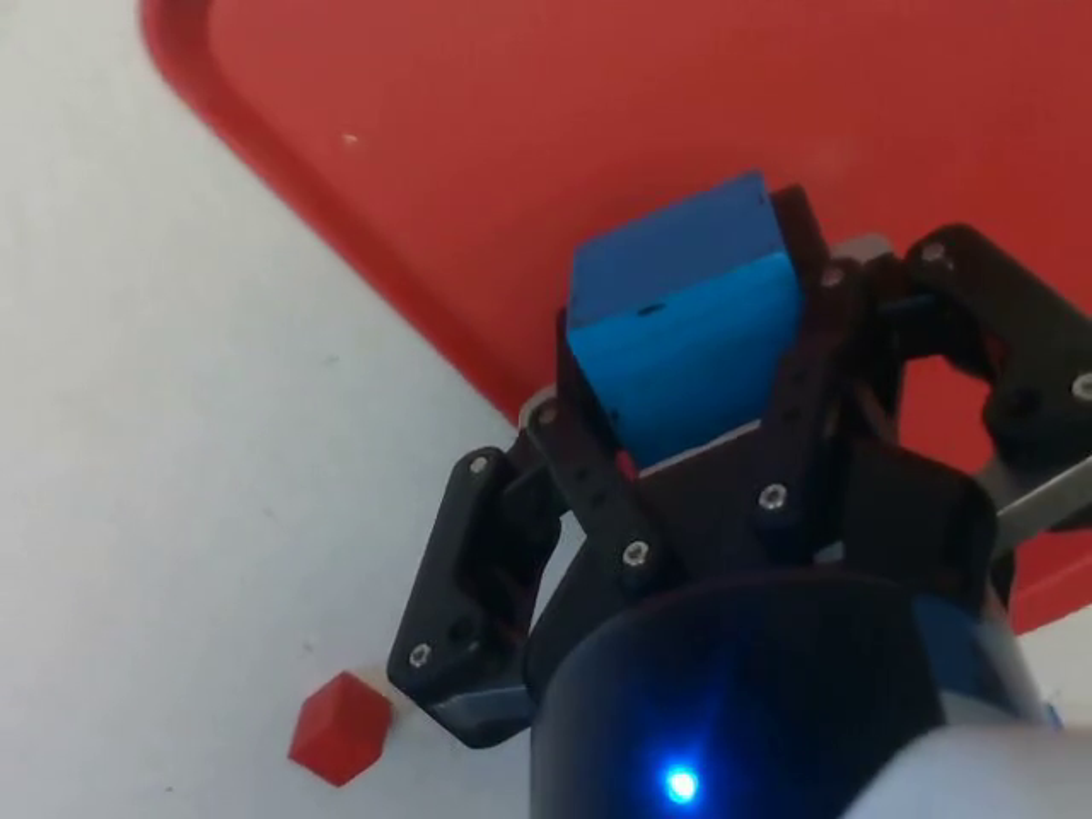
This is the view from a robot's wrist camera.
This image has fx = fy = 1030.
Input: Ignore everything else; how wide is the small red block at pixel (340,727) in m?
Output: Roughly 0.040 metres
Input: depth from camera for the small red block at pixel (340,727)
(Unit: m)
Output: Roughly 0.424 metres
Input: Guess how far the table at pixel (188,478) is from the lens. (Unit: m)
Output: Roughly 0.398 metres
